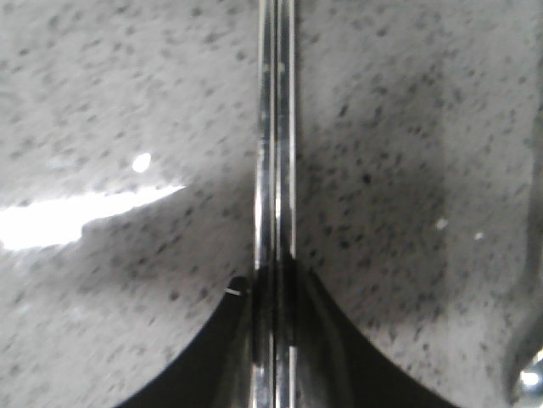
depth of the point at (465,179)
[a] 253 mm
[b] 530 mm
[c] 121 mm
c
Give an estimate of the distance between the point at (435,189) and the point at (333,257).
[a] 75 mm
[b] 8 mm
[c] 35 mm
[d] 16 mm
c
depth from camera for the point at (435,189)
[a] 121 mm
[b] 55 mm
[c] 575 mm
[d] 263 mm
a
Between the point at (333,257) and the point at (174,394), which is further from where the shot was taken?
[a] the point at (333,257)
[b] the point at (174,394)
a
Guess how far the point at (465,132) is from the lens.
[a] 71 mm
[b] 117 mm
b
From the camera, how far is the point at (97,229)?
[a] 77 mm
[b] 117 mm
b
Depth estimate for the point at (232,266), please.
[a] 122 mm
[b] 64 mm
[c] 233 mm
a
